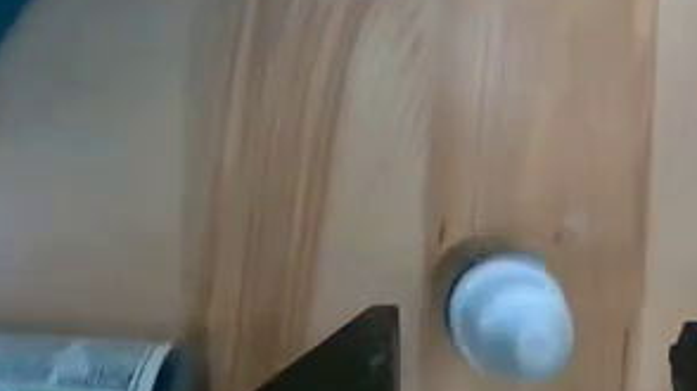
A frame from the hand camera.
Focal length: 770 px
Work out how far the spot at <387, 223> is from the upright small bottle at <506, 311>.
~3.2 cm

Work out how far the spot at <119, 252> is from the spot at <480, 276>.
~6.5 cm

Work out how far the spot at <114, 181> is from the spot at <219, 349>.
~3.6 cm

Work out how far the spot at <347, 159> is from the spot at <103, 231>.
~4.5 cm

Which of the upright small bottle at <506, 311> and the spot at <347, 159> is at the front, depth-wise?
The upright small bottle at <506, 311>.

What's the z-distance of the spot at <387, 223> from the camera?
Close to 14.4 cm.

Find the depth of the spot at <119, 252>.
Depth: 14.6 cm.

